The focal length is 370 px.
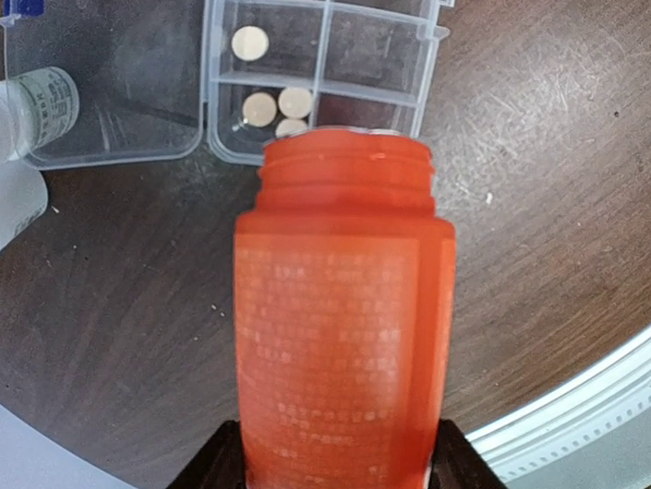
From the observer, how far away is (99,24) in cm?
10.2

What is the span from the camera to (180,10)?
0.331ft

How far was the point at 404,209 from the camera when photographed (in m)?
0.071

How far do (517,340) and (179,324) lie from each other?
0.590 feet

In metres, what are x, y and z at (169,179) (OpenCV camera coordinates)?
(-0.062, -0.026, 0.136)

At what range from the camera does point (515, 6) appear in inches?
3.67

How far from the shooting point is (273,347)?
6.9 centimetres

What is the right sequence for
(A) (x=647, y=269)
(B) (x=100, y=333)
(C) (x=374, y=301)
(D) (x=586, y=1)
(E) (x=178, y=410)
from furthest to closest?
(E) (x=178, y=410) → (B) (x=100, y=333) → (A) (x=647, y=269) → (D) (x=586, y=1) → (C) (x=374, y=301)

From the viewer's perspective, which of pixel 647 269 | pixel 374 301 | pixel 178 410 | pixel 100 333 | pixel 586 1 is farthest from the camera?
pixel 178 410

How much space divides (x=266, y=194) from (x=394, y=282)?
1.30 inches

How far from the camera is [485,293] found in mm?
157

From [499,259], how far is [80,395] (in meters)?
0.317

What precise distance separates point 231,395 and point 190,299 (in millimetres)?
81

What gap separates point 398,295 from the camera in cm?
6.5

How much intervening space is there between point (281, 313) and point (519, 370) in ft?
0.599

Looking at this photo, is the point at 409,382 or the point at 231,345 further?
the point at 231,345

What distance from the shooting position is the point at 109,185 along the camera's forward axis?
0.138 metres

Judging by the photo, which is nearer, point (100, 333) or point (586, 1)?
point (586, 1)

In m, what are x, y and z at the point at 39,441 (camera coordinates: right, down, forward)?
(-0.372, 0.252, 0.327)

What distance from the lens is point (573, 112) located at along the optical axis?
11.0 centimetres

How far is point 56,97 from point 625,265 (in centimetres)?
26.4

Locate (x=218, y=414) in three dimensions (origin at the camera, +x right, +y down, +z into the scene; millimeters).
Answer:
(-74, 116, 226)

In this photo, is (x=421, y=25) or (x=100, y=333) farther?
(x=100, y=333)
